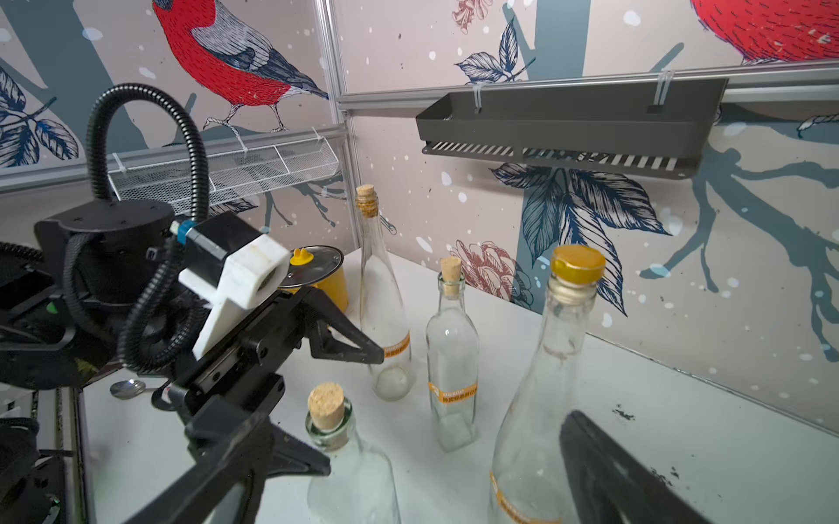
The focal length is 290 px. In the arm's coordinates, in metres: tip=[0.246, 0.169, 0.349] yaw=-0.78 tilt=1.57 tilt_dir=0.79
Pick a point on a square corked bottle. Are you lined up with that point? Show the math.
Square corked bottle: at (454, 344)
Where the gripper would land if it went straight down: below the picture
Error right in the picture ≈ 0.034 m
Error up in the picture ≈ 0.193 m
Picture right, in the arm's axes = (cos(yaw), sin(yaw)) = (cos(-0.78), sin(-0.78)) = (0.711, -0.703)
Picture up, in the arm's axes = (-sin(yaw), cos(yaw)) = (0.703, 0.711)
Move = error right × picture right + error up × picture up = 0.034 × (0.711, -0.703) + 0.193 × (0.703, 0.711) = (0.160, 0.113) m
Target = tip + move = (0.246, 0.169) + (0.160, 0.113) = (0.406, 0.282) m
Length of the move = √(0.160² + 0.113²) = 0.196 m
Lined up (within 0.02 m)? 0.196 ≥ 0.02, so no
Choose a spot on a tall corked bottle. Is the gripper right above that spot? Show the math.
Tall corked bottle: at (382, 294)
Where the gripper would land if it went straight down: below the picture
Error right in the picture ≈ -0.056 m
Error up in the picture ≈ 0.282 m
Picture right, in the arm's axes = (cos(yaw), sin(yaw)) = (cos(-0.78), sin(-0.78)) = (0.711, -0.703)
Picture up, in the arm's axes = (-sin(yaw), cos(yaw)) = (0.703, 0.711)
Move = error right × picture right + error up × picture up = -0.056 × (0.711, -0.703) + 0.282 × (0.703, 0.711) = (0.158, 0.240) m
Target = tip + move = (0.246, 0.169) + (0.158, 0.240) = (0.404, 0.409) m
Length of the move = √(0.158² + 0.240²) = 0.287 m
Lined up (within 0.02 m)? 0.287 ≥ 0.02, so no
